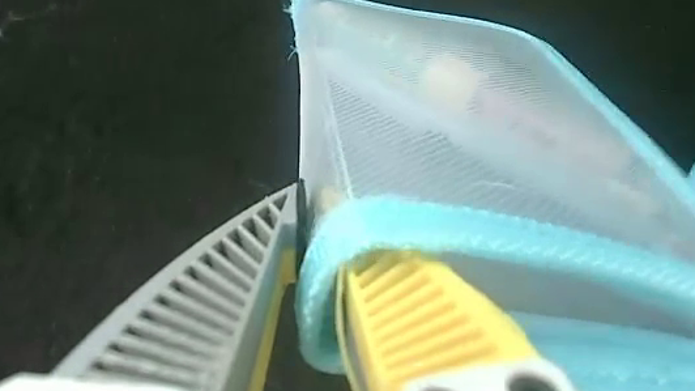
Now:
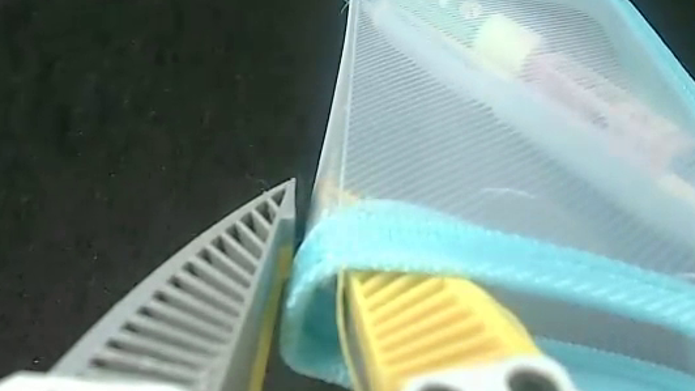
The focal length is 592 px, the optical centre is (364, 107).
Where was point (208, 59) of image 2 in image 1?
[143, 122]
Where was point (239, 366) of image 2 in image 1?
on the gripper
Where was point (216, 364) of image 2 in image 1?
on the gripper
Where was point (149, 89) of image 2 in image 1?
[91, 158]
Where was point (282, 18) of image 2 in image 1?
[209, 75]
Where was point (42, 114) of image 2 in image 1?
out of view
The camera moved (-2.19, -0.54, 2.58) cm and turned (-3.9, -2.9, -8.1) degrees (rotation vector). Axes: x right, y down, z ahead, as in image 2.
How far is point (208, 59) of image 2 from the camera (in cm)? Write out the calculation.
Same point in image 1: (143, 122)
Lens distortion: small
With the camera's turn undone = (143, 122) rotated by (3.9, 2.9, 8.1) degrees = (179, 53)
Disparity in x = 179 - 208 = -29 px
Pixels from centre = 179 - 364 = -185 px
Depth = (focal length * move right - pixels from centre * move ahead) / disparity = (592 * (-2.19) - (-185) * 2.58) / (-29) = (-1296.48 - (-477.3)) / (-29) = -819.18 / (-29) = 28.2 cm
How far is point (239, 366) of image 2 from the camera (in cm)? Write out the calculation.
Same point in image 1: it moves with the camera, so can't triangulate
Depth by eye ≈ 8.9 cm
